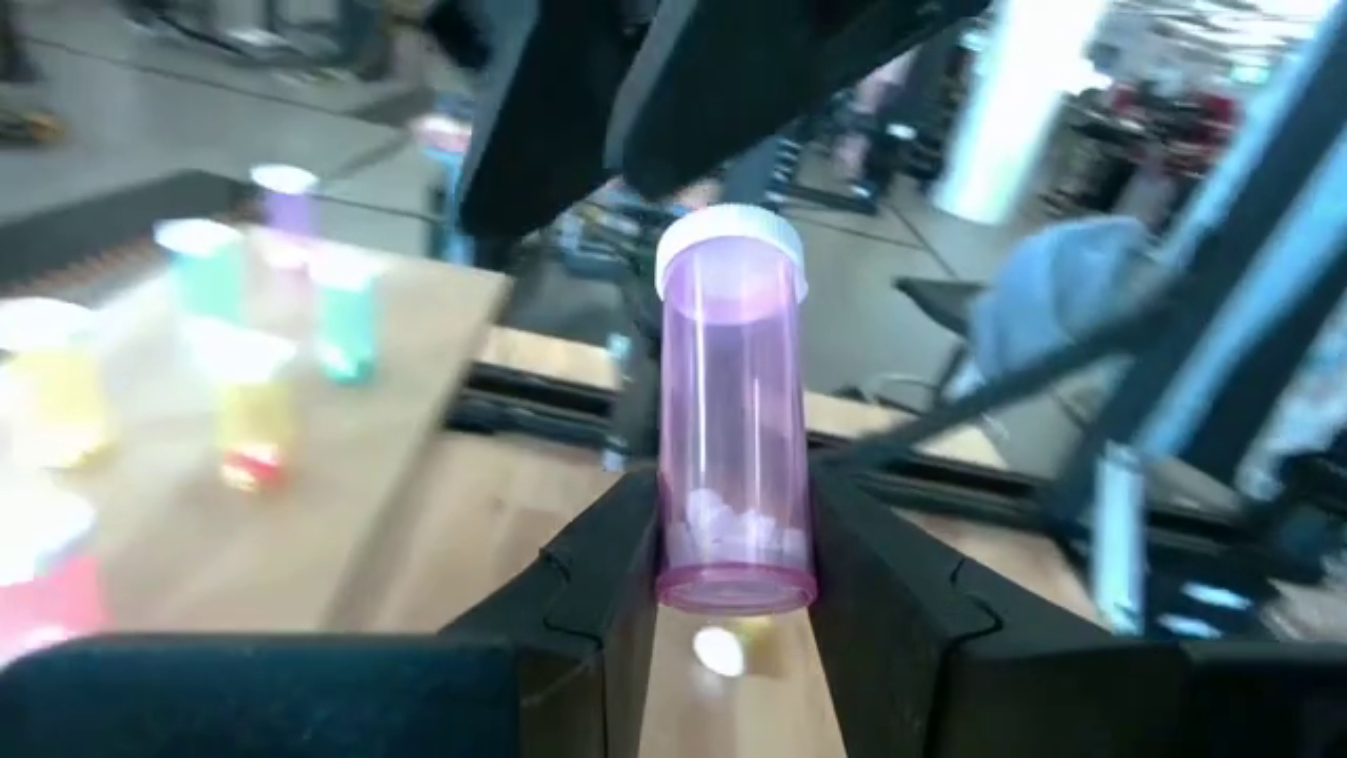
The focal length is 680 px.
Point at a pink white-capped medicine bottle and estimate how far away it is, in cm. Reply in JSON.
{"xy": [737, 571], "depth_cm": 8.8}
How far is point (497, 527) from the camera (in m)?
0.492
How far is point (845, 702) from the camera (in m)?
0.084
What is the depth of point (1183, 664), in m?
0.037
